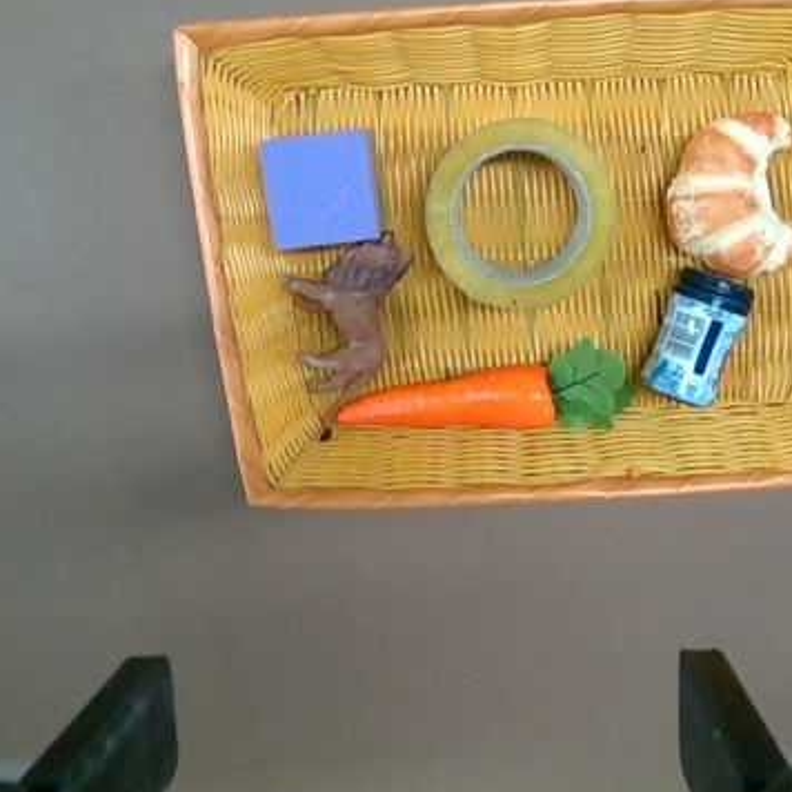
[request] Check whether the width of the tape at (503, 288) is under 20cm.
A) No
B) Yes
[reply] B) Yes
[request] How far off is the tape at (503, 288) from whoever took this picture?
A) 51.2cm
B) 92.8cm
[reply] A) 51.2cm
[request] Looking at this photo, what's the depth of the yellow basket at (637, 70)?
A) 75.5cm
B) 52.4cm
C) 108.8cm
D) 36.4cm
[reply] B) 52.4cm
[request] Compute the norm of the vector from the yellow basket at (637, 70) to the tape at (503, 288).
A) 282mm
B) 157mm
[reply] B) 157mm
